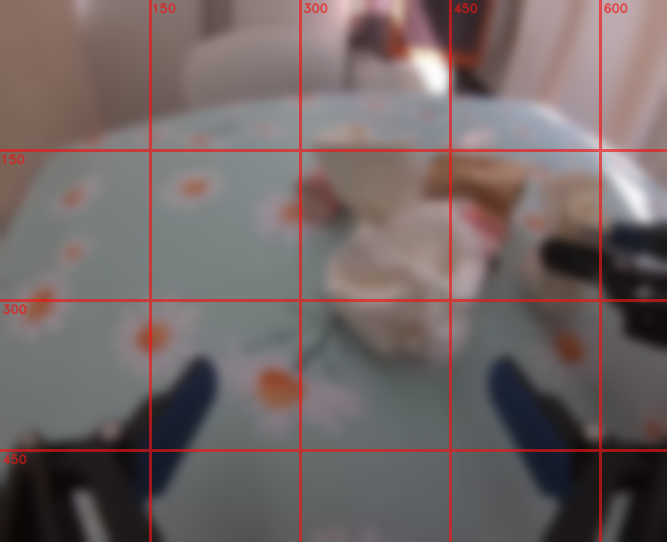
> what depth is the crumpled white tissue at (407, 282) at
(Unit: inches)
around 6 inches
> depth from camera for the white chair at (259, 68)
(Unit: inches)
around 28 inches
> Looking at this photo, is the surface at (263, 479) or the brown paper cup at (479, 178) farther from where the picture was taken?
the brown paper cup at (479, 178)
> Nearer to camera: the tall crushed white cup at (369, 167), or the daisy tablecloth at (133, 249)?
the tall crushed white cup
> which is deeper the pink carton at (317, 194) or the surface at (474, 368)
the pink carton at (317, 194)
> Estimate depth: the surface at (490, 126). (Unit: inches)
around 17 inches
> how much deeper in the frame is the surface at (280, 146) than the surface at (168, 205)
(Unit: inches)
around 3 inches
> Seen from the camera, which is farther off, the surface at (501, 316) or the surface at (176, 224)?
the surface at (176, 224)
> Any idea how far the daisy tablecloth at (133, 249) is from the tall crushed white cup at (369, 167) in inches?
around 7 inches
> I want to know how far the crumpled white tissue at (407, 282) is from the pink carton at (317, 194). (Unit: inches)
around 4 inches
